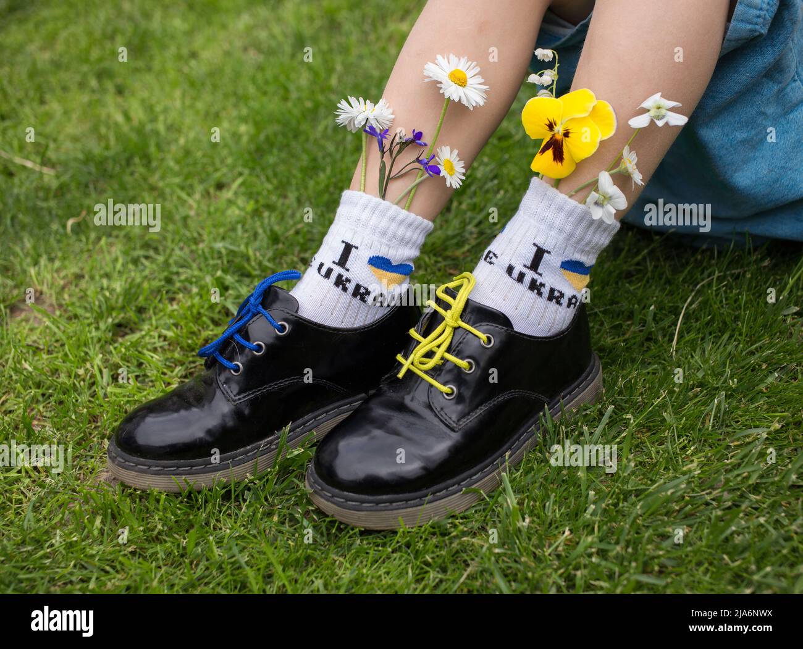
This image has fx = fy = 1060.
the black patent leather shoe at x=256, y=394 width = 79 millimeters
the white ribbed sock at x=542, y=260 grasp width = 83 millimeters
